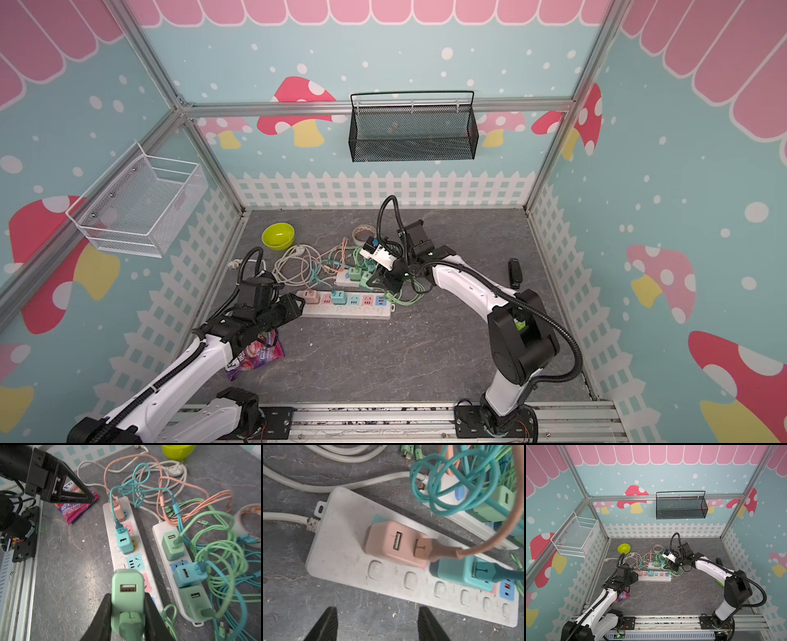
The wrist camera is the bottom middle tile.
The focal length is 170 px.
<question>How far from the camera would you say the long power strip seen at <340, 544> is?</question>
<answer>Measured from the camera, the long power strip seen at <340, 544> is 5.9 in away.</answer>
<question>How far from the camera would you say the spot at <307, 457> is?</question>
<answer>Measured from the camera, the spot at <307, 457> is 6.3 in away.</answer>
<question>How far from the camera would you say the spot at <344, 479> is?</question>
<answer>Measured from the camera, the spot at <344, 479> is 7.1 in away.</answer>
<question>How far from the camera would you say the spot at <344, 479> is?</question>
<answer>Measured from the camera, the spot at <344, 479> is 7.1 in away.</answer>
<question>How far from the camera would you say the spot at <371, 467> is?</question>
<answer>Measured from the camera, the spot at <371, 467> is 7.8 in away.</answer>
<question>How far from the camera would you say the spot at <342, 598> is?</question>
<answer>Measured from the camera, the spot at <342, 598> is 7.0 in away.</answer>
